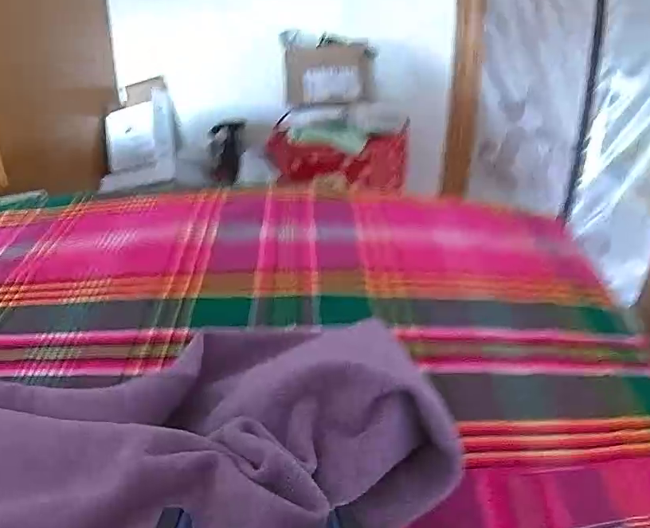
- checking depth order, pixel (522, 388) or pixel (576, 129) nearer the camera?
[a] pixel (576, 129) [b] pixel (522, 388)
- [b] pixel (522, 388)
- Where along the depth axis is pixel (528, 193), counting from the camera?
[a] 44.1 centimeters [b] 157.8 centimeters [c] 23.3 centimeters [d] 83.5 centimeters
- [b] 157.8 centimeters
- I'd like to know the distance between pixel (528, 193) and pixel (576, 129).
[a] 29.2 centimeters [b] 293.3 centimeters [c] 135.9 centimeters [d] 63.0 centimeters
- [a] 29.2 centimeters
- Of pixel (38, 22) and pixel (69, 503), which lies nearer to the camera?
[a] pixel (69, 503) [b] pixel (38, 22)
- [a] pixel (69, 503)
